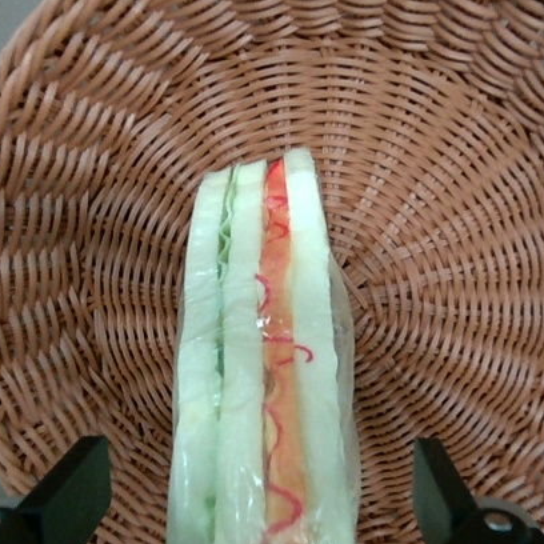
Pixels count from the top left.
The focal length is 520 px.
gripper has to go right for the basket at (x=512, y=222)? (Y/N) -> Y
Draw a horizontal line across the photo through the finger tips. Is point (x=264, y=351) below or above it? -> Point (x=264, y=351) appears above the finger tips in the photo.
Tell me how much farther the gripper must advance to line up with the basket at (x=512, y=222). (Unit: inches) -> That'd be 2.6 in.
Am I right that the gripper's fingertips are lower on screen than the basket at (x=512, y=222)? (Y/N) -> Y.
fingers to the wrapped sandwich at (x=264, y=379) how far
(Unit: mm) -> 28 mm.
